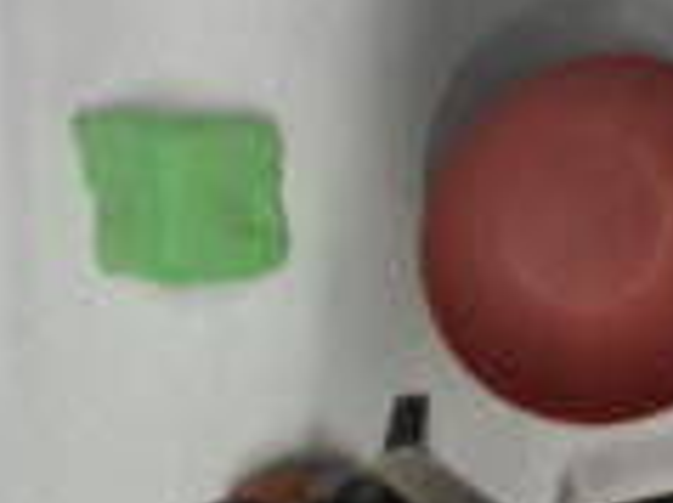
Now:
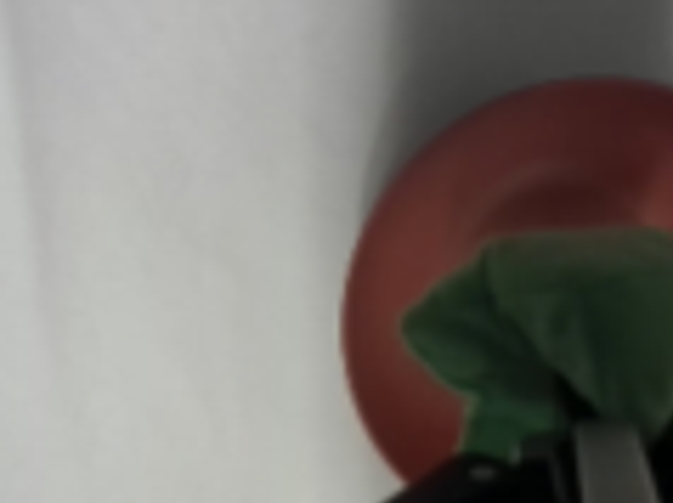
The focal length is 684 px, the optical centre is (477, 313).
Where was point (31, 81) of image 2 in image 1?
[175, 2]
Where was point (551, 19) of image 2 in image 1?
[600, 4]
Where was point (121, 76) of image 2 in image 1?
[250, 7]
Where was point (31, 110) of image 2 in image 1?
[171, 25]
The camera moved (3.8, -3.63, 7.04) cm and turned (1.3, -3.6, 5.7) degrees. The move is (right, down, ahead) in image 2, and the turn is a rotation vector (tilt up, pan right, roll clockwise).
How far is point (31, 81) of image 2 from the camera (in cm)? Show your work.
Match in image 1: (175, 2)
Lens distortion: small
Without the rotation = (175, 2) rotated by (-1.3, 3.6, -5.7) degrees = (200, 57)
Disparity in x = 200 - 31 = 169 px
Pixels from centre = 200 - 477 = -277 px
Depth = (focal length * move right - pixels from centre * move ahead) / disparity = (684 * 3.8 - (-277) * 7.04) / 169 = (2599.2 - (-1950.08)) / 169 = 4549.28 / 169 = 26.9 cm
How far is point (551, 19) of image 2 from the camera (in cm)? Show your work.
Match in image 1: (600, 4)
Lens distortion: small
Without the rotation = (600, 4) rotated by (-1.3, 3.6, -5.7) degrees = (613, 6)
Disparity in x = 613 - 551 = 62 px
Pixels from centre = 613 - 477 = 136 px
Depth = (focal length * move right - pixels from centre * move ahead) / disparity = (684 * 3.8 - 136 * 7.04) / 62 = (2599.2 - 957.44) / 62 = 1641.76 / 62 = 26.5 cm
